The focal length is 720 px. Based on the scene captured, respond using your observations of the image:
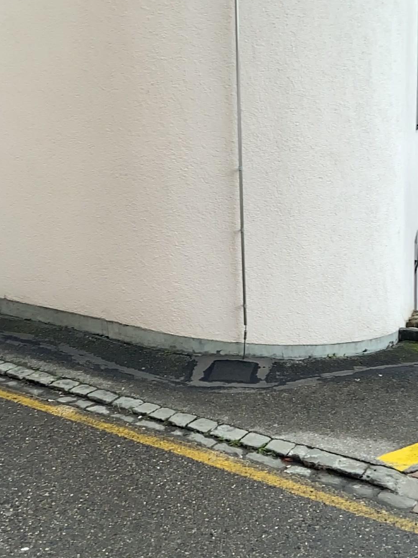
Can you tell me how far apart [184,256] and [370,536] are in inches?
96.4

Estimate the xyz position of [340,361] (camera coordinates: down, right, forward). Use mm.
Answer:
(567, 903, 4939)

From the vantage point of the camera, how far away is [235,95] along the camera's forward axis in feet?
14.9

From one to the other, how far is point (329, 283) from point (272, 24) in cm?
177

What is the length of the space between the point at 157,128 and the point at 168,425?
1.95m

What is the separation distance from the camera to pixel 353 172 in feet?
16.1

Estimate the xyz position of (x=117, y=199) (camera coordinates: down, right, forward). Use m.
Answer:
(-0.55, -0.63, 4.94)

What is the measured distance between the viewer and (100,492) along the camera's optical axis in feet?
10.5

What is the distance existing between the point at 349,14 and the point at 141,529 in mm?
3525

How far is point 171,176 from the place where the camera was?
186 inches

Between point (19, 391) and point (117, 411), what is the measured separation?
2.30ft

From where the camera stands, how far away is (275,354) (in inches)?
195

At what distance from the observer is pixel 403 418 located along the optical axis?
155 inches

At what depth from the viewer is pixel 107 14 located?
4.69 m

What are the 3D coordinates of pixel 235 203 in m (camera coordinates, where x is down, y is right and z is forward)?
(-0.50, 0.17, 4.69)

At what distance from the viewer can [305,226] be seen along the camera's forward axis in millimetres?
4804

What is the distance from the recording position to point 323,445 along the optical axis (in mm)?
3635
